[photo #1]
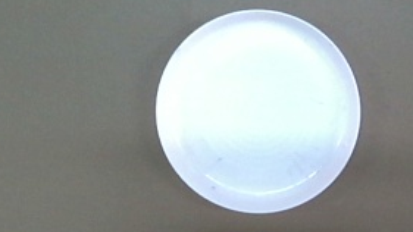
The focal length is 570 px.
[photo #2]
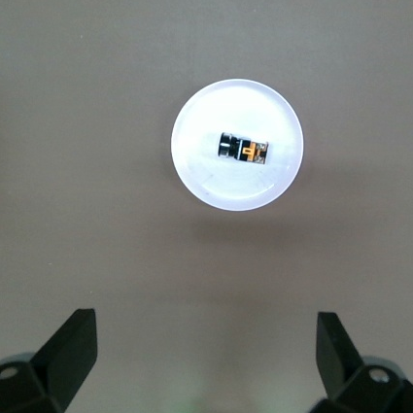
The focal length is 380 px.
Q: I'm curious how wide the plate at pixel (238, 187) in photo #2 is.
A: 0.183 m
